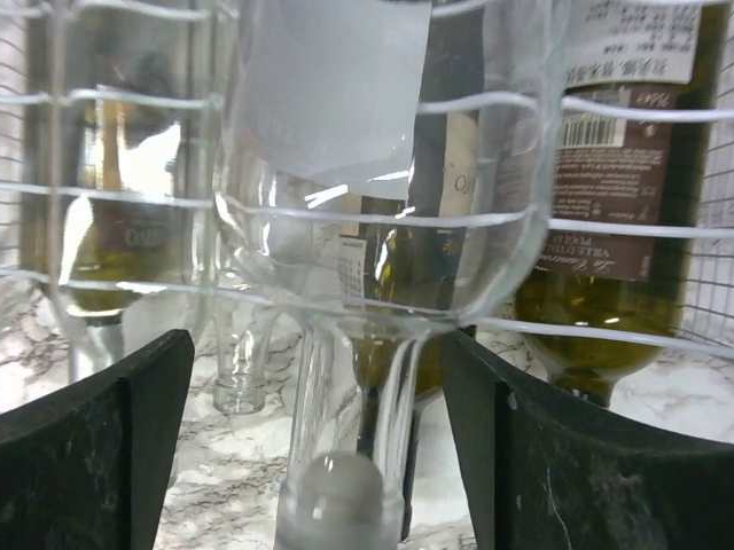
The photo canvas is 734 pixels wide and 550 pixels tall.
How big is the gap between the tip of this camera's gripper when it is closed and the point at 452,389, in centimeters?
4.1

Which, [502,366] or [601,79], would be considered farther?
[601,79]

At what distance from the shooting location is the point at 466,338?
0.445ft

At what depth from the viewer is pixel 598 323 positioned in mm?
225

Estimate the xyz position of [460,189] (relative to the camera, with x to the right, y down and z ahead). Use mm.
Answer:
(39, -36, 211)

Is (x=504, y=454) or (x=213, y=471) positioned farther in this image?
(x=213, y=471)

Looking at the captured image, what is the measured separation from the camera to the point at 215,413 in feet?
1.08

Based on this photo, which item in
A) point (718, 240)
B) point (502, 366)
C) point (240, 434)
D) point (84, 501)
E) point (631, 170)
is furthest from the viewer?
point (240, 434)

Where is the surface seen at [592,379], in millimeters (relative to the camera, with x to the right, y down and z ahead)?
(105, 49, 238)

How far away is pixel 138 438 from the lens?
4.10 inches

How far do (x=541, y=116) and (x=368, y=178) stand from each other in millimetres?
79

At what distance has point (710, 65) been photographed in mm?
206

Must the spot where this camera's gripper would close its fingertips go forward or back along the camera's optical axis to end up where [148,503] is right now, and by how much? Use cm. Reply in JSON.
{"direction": "back", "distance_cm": 3.8}

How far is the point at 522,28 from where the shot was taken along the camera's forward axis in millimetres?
211

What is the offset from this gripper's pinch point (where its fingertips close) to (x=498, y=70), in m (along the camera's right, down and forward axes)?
(0.069, -0.105, 0.061)

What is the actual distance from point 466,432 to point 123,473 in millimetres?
78

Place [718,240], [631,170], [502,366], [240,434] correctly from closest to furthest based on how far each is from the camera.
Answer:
1. [502,366]
2. [631,170]
3. [718,240]
4. [240,434]

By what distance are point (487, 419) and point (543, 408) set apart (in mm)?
20

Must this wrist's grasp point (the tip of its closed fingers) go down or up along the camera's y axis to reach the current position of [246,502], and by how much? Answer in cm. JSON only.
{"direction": "down", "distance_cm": 13.4}

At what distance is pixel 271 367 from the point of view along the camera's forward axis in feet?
1.05

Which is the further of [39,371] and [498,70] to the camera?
[39,371]

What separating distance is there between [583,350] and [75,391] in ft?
0.69

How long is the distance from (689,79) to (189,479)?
35.8 cm

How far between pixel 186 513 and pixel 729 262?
371 mm

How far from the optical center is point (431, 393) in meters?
0.25

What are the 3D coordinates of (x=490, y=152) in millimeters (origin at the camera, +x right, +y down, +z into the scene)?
(51, -51, 212)

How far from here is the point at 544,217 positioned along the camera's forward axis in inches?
8.72
